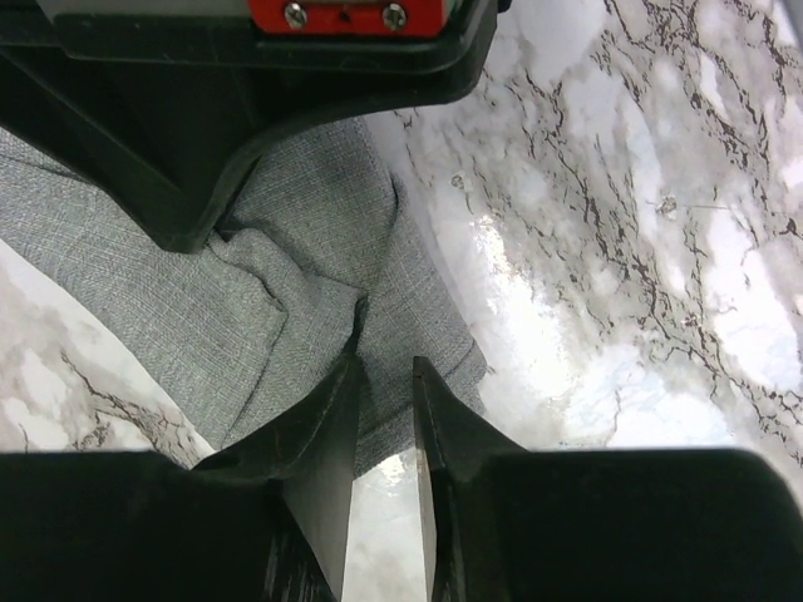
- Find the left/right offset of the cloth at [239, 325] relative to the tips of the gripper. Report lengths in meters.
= 0.05 left
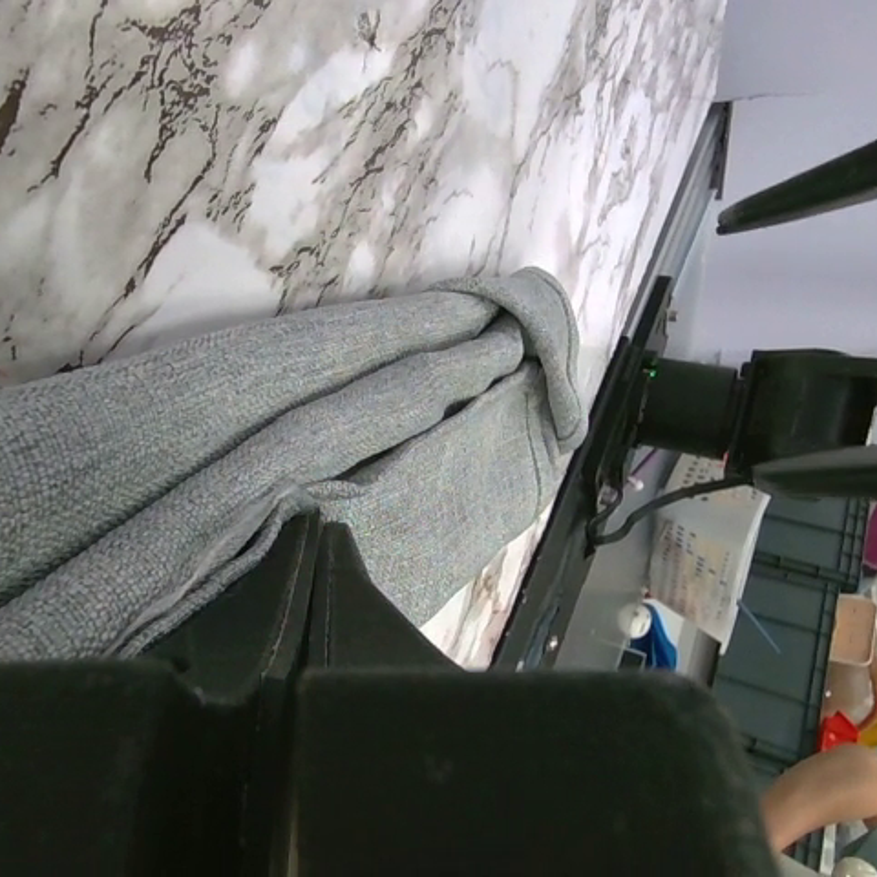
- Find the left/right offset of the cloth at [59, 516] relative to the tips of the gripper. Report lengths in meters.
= 0.03 left
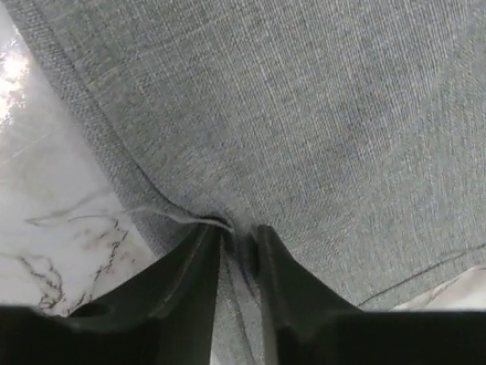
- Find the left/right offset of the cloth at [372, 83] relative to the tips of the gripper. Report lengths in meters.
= 0.05 right
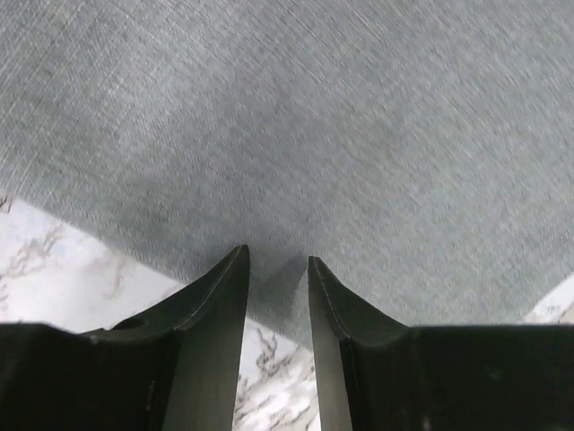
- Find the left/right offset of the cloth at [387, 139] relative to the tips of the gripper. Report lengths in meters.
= 0.05 right
